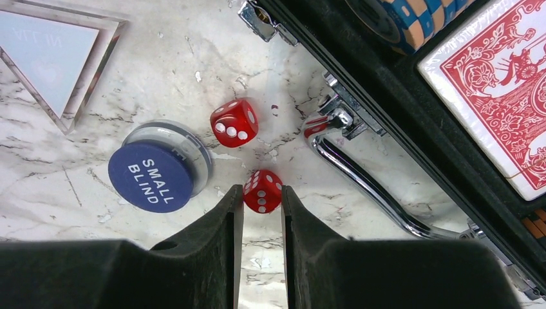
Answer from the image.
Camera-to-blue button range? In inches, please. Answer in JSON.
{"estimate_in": 6.1}
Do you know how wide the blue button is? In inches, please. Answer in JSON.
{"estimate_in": 1.8}
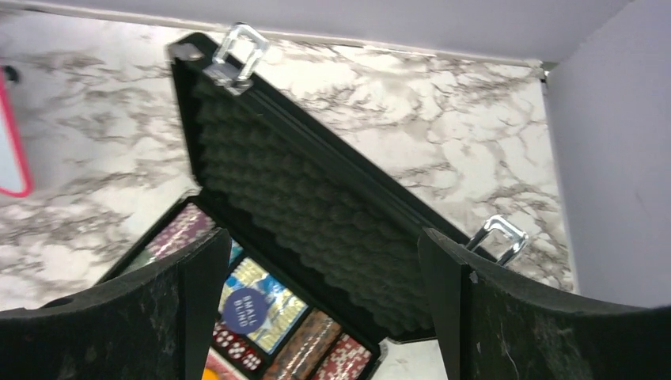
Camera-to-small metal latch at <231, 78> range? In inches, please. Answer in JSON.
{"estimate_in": 8.5}
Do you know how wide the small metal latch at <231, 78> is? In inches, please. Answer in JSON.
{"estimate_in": 1.0}
